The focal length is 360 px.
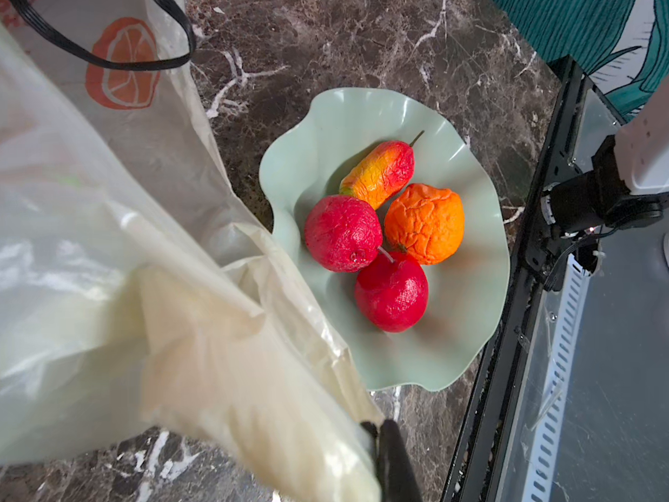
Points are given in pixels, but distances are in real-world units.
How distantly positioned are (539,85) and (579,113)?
9.2 centimetres

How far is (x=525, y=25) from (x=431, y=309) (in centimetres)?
53.6

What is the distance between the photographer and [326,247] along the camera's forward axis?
0.856ft

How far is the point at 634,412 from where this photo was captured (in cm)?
43.5

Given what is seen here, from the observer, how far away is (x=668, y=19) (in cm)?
46.3

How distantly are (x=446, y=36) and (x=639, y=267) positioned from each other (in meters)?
0.443

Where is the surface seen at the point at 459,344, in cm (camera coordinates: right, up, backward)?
(10.2, -7.1, -28.8)

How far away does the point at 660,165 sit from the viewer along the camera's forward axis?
0.904 ft

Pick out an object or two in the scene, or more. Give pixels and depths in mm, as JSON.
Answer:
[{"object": "orange fruit", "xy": [425, 222], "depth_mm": 288}, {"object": "pale green wavy dish", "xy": [465, 311], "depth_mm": 307}, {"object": "long red-yellow fruit", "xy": [378, 173], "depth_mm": 299}]

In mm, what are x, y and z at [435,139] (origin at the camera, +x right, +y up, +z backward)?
(95, 97, -325)

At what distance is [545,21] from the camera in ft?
1.808

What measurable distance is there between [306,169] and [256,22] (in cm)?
15.3

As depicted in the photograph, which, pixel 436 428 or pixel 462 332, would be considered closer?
pixel 462 332

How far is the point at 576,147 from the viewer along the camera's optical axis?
0.506m

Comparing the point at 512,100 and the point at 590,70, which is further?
the point at 590,70

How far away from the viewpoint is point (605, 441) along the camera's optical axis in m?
0.402

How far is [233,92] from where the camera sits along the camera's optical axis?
1.025ft

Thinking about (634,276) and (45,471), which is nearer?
(45,471)
